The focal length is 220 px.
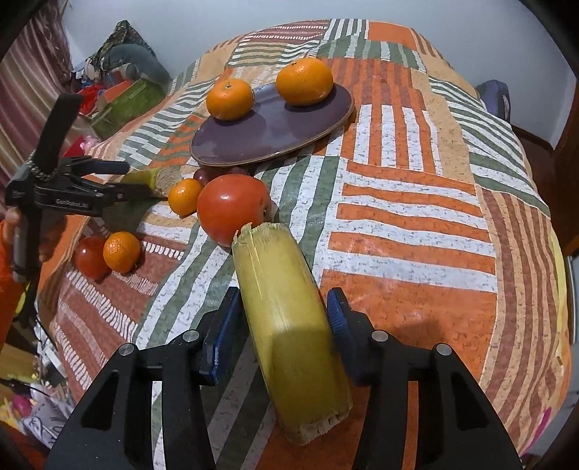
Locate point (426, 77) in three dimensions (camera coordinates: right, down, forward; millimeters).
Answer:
(242, -275, 243)

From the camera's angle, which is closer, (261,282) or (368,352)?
(368,352)

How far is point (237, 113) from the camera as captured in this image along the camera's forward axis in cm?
24.3

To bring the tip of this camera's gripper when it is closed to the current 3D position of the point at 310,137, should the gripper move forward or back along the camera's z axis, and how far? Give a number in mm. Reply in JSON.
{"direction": "forward", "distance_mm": 44}

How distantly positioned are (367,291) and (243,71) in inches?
18.30

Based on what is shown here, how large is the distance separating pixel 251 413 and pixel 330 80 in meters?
0.298

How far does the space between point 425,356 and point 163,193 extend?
240 mm

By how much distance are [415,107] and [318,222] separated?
0.191 m

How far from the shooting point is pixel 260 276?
0.101m

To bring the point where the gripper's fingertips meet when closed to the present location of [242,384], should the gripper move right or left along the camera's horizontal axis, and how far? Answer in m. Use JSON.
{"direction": "left", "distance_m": 0.022}

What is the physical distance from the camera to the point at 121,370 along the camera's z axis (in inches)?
2.00

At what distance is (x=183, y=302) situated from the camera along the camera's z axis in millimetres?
130

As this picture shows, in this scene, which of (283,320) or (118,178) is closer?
(283,320)

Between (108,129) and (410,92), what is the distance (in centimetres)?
170.2

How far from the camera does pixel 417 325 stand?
0.096 metres

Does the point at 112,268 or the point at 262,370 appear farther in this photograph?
the point at 112,268

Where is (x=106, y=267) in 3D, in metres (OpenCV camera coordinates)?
(-0.179, 0.028, 0.173)

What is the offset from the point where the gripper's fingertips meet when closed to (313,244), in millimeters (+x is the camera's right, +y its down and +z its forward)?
(17, -33, 5)

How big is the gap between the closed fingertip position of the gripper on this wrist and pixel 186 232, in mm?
98

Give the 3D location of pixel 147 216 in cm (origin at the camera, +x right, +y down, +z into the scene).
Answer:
(-13.8, -2.4, 19.8)

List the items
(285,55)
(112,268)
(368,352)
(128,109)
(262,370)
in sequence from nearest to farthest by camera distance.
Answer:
(368,352) → (262,370) → (112,268) → (285,55) → (128,109)

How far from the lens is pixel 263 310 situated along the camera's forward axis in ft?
0.308

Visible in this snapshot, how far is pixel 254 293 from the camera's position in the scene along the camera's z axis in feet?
0.325

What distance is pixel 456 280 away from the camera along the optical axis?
9.8 centimetres

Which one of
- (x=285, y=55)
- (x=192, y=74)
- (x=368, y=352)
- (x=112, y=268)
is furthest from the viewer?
(x=192, y=74)

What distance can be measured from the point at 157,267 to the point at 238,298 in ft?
0.304

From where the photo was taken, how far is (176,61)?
1012 mm
